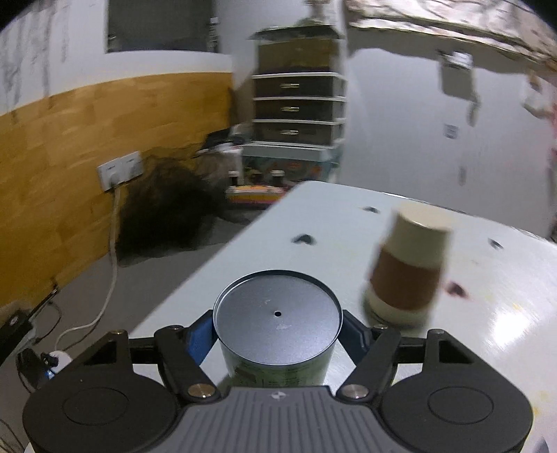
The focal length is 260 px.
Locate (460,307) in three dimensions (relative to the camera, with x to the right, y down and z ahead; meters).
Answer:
(0.212, 0.063, 0.241)

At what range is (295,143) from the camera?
0.895m

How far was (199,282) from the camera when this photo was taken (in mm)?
297

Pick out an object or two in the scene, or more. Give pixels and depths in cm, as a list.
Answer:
- green can-shaped cup (277,326): 13.1 cm
- paper cup (409,265): 20.5 cm

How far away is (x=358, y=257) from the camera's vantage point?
0.329 metres

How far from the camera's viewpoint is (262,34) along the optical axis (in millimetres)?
734

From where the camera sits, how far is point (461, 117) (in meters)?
0.728

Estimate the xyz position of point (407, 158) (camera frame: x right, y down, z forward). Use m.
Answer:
(0.545, -0.401, 0.938)

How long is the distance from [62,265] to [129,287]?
27.0 cm

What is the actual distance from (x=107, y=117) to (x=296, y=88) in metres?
0.646

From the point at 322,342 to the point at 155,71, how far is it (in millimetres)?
1008

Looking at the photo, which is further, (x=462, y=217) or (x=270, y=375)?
(x=462, y=217)

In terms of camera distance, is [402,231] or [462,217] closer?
[402,231]

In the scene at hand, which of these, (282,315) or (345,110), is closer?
(282,315)

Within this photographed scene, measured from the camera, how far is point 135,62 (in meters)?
0.595

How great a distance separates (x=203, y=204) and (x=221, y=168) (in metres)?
0.257

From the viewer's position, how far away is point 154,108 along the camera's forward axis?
73.6 cm

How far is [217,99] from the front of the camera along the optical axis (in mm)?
1004
